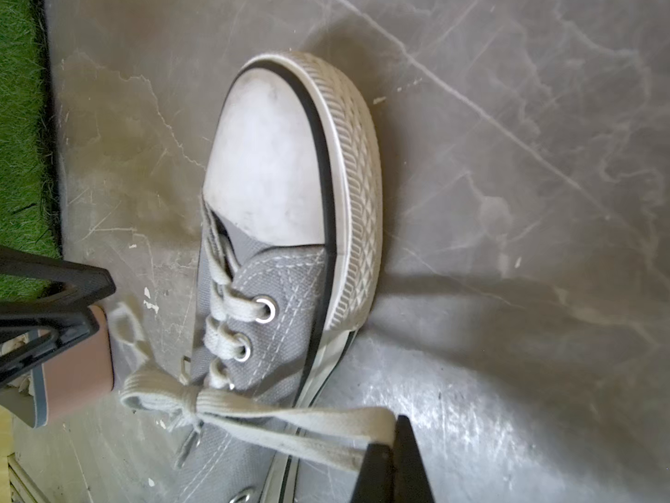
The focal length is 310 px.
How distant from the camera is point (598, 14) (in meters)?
0.079

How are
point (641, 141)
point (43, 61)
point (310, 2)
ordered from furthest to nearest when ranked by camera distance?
point (43, 61)
point (310, 2)
point (641, 141)

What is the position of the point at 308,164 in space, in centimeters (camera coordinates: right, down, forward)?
(-0.7, -2.6, 10.2)

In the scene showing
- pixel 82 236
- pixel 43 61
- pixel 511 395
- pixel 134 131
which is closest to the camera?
pixel 511 395

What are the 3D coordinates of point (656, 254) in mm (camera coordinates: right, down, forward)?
(90, 1, 74)

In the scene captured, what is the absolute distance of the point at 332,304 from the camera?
11.0 cm

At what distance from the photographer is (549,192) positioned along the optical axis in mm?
90

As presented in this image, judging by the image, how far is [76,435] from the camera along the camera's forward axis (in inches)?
15.82

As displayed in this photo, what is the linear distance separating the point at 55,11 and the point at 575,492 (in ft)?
1.726

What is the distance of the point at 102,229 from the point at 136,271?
6.9 cm

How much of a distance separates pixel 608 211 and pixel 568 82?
0.039 metres

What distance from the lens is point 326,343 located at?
11.8 cm

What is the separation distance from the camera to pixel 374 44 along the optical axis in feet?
0.422

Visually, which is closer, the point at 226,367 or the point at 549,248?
the point at 549,248

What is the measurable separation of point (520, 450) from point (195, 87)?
24.7 cm

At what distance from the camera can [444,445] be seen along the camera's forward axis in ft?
0.387

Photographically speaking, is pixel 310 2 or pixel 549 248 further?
pixel 310 2

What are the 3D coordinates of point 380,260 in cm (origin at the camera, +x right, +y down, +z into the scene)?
(1.9, 0.3, 12.1)

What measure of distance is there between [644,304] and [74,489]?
1.870 feet

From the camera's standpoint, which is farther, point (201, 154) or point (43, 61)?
point (43, 61)

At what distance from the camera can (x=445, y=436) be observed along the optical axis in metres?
0.118

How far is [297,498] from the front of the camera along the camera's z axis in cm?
17.3

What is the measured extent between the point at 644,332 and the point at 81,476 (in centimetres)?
53.3
